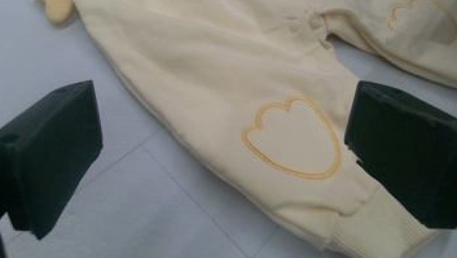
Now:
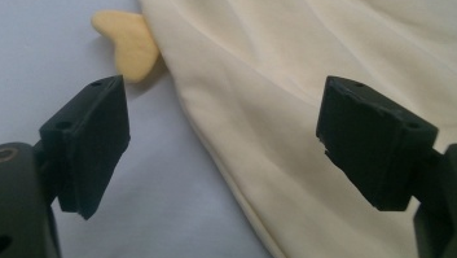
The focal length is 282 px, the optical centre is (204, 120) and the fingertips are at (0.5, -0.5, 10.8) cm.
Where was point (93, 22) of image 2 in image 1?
out of view
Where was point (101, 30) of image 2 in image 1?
out of view
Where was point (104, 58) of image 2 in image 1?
[38, 11]
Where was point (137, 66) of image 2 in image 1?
[60, 12]
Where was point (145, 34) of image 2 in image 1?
out of view
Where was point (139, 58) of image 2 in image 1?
[60, 7]
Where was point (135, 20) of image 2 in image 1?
out of view
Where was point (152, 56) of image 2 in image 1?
[69, 5]
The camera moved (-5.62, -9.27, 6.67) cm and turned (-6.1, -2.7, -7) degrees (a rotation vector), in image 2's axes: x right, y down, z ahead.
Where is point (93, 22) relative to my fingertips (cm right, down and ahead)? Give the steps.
Match in image 1: out of view, so can't triangulate
Depth by eye ≈ 15.8 cm
Right of the camera = (x - centre x) · depth / focal length = (93 - 204) · 15.8 / 282 = -6.2 cm
Down from the camera = (y - centre y) · depth / focal length = (22 - 120) · 15.8 / 282 = -5.5 cm
Offset = (right, down, depth) - fingertips = (-6.2, -5.5, 15.8) - (0.5, -0.5, 10.8) = (-6.7, -5.0, 5.0) cm
Between the fingers? no
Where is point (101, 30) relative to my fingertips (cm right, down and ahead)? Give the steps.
Match in image 1: out of view, so can't triangulate
Depth by eye ≈ 15.6 cm
Right of the camera = (x - centre x) · depth / focal length = (101 - 204) · 15.6 / 282 = -5.7 cm
Down from the camera = (y - centre y) · depth / focal length = (30 - 120) · 15.6 / 282 = -5.0 cm
Offset = (right, down, depth) - fingertips = (-5.7, -5.0, 15.6) - (0.5, -0.5, 10.8) = (-6.2, -4.5, 4.8) cm
Between the fingers? no
